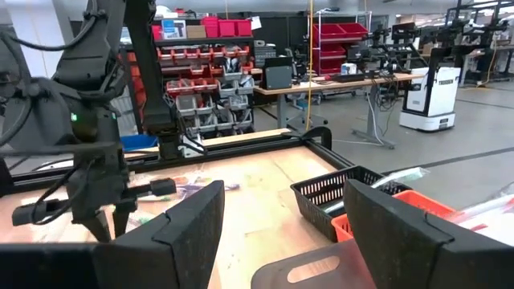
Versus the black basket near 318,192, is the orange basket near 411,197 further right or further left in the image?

right

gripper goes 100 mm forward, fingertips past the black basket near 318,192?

No.

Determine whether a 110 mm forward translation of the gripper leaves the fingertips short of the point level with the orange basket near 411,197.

Yes.

